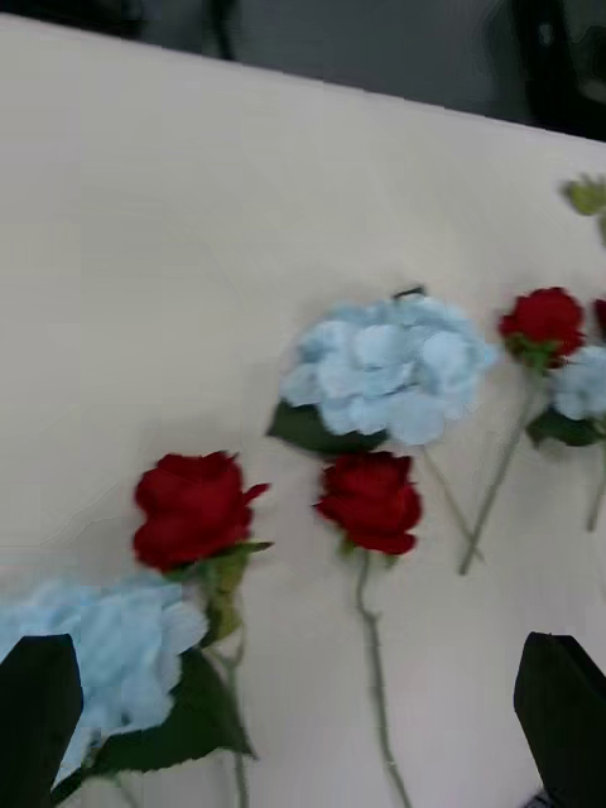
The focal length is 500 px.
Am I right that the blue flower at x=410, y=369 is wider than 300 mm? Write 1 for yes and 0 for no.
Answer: 0
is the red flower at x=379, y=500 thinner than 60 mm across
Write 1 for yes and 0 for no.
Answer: 0
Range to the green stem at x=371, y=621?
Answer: It's roughly 419 mm from the lens.
